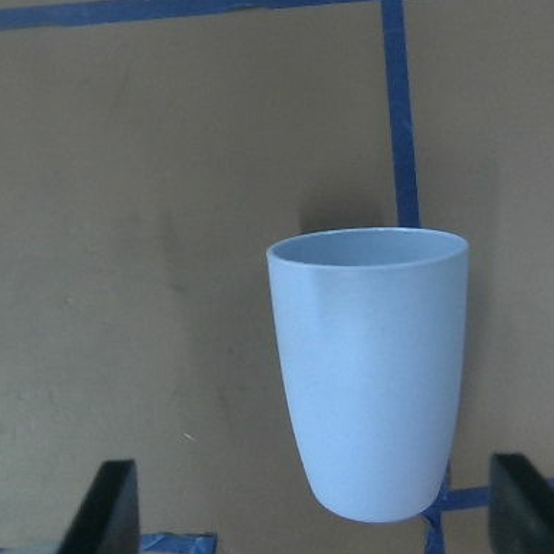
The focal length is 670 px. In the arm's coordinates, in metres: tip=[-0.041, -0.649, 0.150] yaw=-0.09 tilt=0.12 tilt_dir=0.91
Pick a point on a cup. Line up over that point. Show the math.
Cup: at (367, 301)
Spot straight below the gripper: (270, 364)
Offset right in the picture ≈ 0.030 m
Offset up in the picture ≈ 0.036 m
Picture right, in the arm's axes = (cos(yaw), sin(yaw)) = (cos(-0.09), sin(-0.09)) = (0.996, -0.090)
Picture up, in the arm's axes = (-sin(yaw), cos(yaw)) = (0.090, 0.996)
Move = offset right × picture right + offset up × picture up = 0.030 × (0.996, -0.090) + 0.036 × (0.090, 0.996) = (0.033, 0.033) m
Goal = tip + move = (-0.041, -0.649) + (0.033, 0.033) = (-0.008, -0.616) m
Length of the move = √(0.033² + 0.033²) = 0.047 m
Already lined up (within 0.02 m)? 0.047 ≥ 0.02, so no
